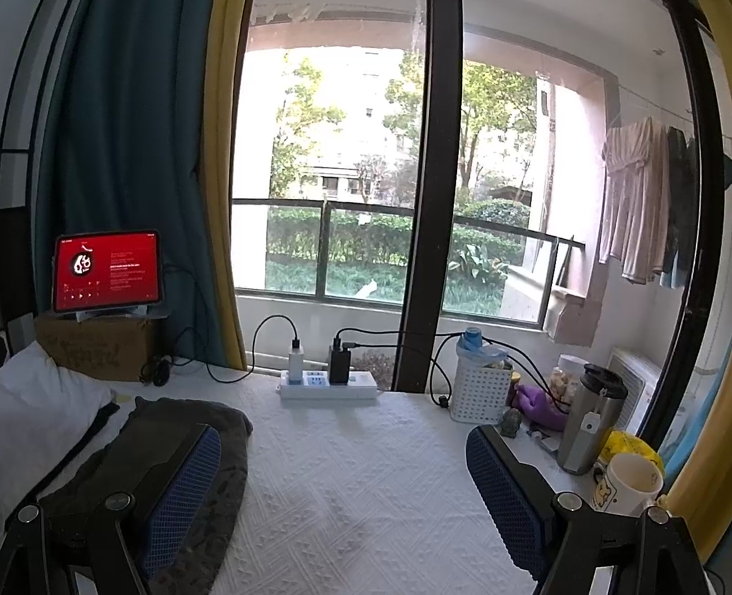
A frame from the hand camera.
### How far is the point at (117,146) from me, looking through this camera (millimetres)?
~588 mm

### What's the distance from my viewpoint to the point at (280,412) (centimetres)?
~57.9 cm

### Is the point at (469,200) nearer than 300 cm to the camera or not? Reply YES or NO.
YES

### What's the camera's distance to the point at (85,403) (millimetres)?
~420 mm

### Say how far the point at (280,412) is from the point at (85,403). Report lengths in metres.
~0.356 m

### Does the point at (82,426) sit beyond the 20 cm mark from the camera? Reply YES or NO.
YES

